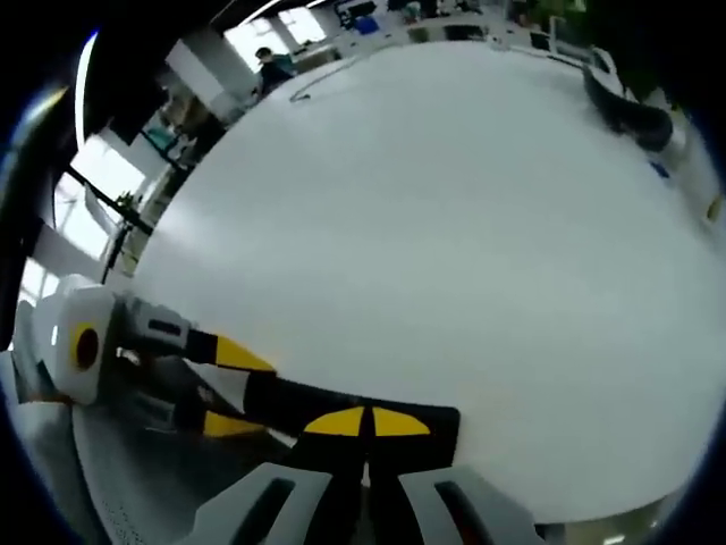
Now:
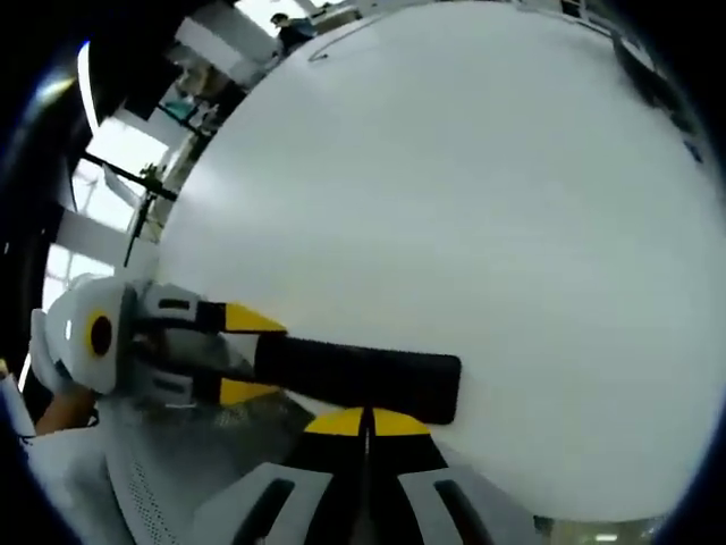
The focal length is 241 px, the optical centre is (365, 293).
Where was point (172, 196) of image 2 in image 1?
[148, 229]
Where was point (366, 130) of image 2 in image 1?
[349, 170]
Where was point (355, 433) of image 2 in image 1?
on the gripper
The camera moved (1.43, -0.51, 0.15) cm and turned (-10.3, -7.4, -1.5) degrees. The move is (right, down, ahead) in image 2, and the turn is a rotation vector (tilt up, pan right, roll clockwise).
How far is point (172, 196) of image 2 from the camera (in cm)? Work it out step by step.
Same point in image 1: (148, 229)
Lens distortion: too large to triangulate
Depth by eye ≈ 74.2 cm
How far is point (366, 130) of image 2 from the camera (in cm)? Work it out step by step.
Same point in image 1: (349, 170)
Lens distortion: too large to triangulate
Depth by eye ≈ 20.3 cm
